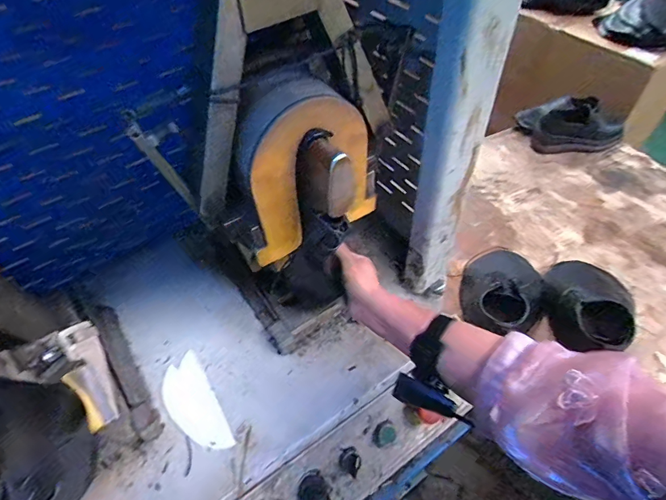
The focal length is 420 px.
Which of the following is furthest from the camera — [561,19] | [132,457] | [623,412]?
[561,19]

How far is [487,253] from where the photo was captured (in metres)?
1.016

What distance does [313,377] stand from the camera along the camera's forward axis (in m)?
0.616

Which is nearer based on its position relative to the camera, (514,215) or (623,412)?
(623,412)

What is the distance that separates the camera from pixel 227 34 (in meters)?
0.309

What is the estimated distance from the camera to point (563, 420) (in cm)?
33.8

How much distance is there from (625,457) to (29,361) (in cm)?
54.6

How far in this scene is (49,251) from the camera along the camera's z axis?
0.638 metres

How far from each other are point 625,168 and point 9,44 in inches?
55.03

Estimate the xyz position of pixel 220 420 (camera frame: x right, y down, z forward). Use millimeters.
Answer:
(-155, 233, 579)

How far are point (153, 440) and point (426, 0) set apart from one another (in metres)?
0.639

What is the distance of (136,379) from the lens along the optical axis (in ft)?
2.020

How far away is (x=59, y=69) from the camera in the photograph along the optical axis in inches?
22.03

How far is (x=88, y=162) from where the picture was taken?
63.0 centimetres

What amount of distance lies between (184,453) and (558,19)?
5.907ft

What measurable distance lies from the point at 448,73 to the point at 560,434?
337 millimetres

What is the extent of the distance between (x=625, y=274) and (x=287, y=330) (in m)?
0.807

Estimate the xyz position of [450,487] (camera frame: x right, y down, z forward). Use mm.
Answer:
(336, 680, 1209)

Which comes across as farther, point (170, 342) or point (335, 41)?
point (170, 342)

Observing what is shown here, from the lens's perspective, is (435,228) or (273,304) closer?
(435,228)

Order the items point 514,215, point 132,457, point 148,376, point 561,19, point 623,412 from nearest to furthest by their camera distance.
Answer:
1. point 623,412
2. point 132,457
3. point 148,376
4. point 514,215
5. point 561,19

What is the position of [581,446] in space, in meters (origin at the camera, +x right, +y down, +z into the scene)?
(0.194, 0.154, 0.331)

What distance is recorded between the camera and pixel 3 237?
60.1 cm
